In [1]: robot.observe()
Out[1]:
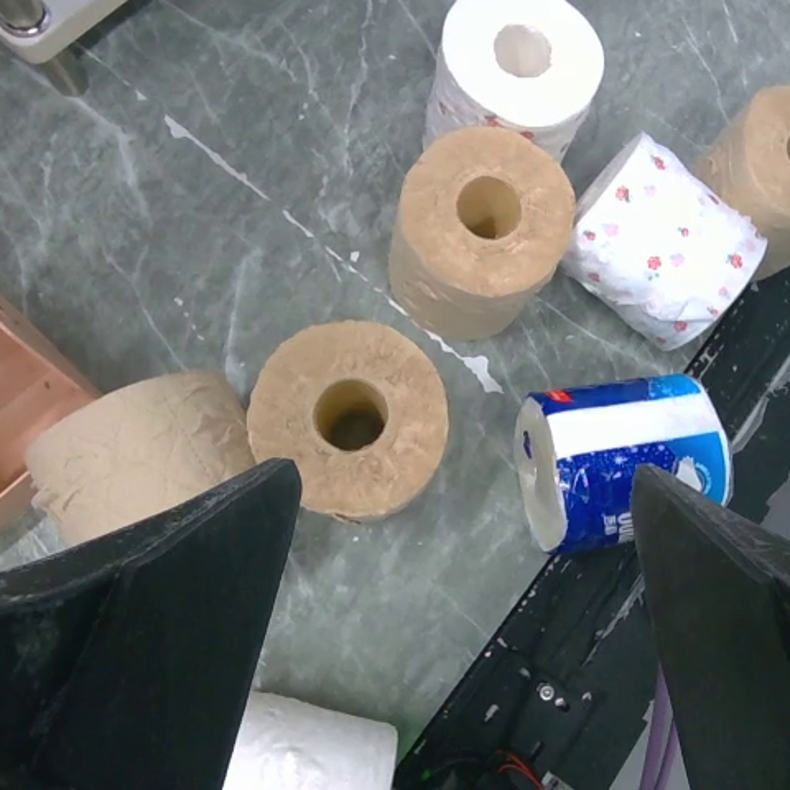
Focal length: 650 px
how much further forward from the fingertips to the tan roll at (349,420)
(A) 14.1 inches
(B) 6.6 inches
B
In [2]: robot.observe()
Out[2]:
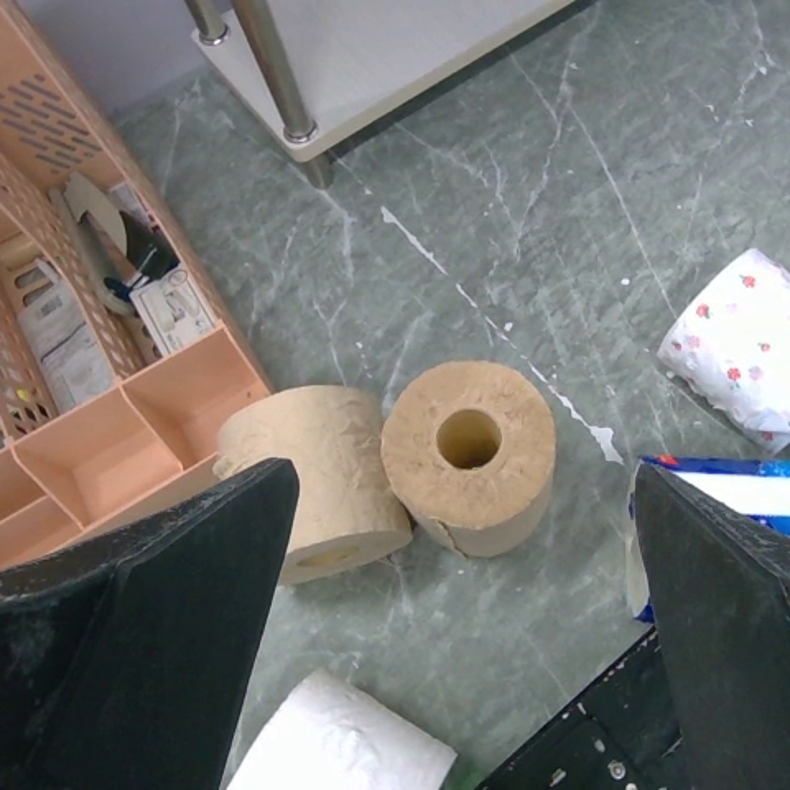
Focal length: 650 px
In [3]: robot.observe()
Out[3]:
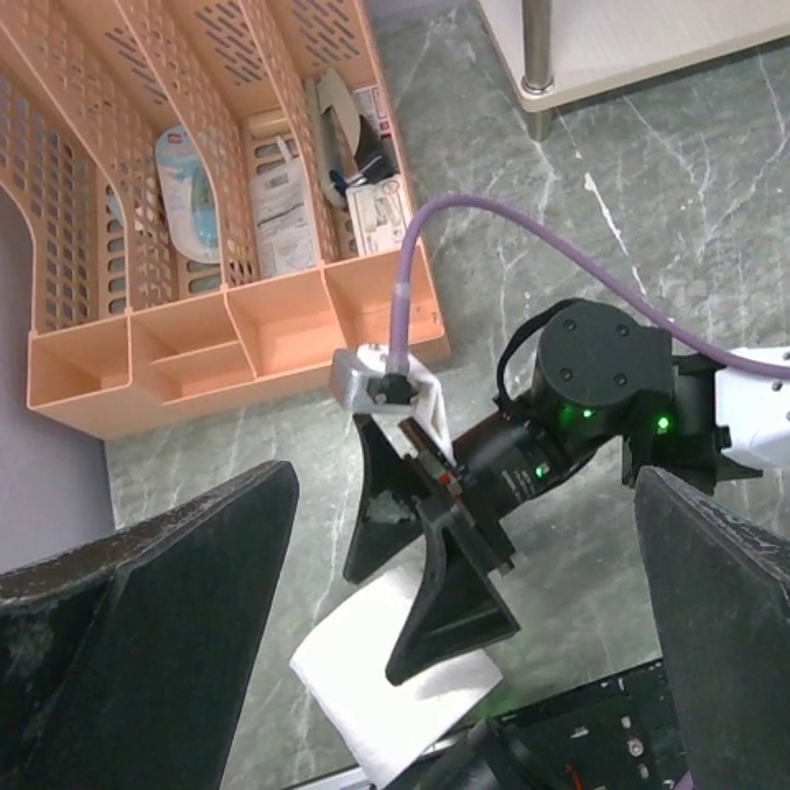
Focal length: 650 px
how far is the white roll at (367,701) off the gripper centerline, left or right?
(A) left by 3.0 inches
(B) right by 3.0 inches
A
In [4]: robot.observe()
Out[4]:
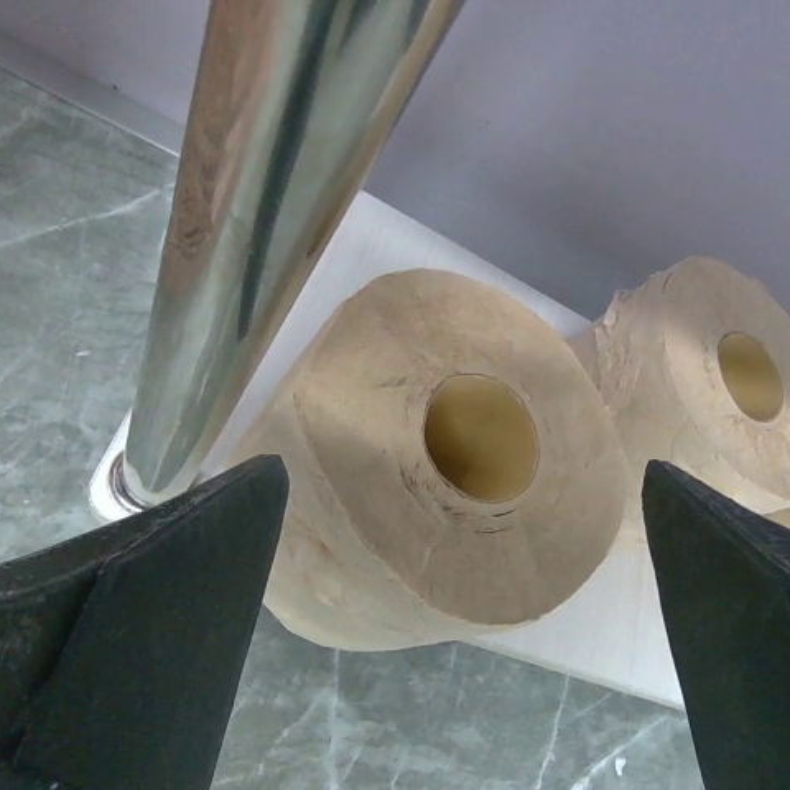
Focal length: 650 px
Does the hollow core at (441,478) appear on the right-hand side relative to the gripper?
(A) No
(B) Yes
A
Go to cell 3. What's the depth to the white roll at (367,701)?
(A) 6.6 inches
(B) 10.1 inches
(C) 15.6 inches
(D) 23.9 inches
C
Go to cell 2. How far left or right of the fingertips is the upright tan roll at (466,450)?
left by 0.7 inches
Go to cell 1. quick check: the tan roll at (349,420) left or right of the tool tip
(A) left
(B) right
A
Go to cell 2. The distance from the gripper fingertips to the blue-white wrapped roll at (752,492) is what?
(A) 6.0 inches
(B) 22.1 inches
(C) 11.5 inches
C
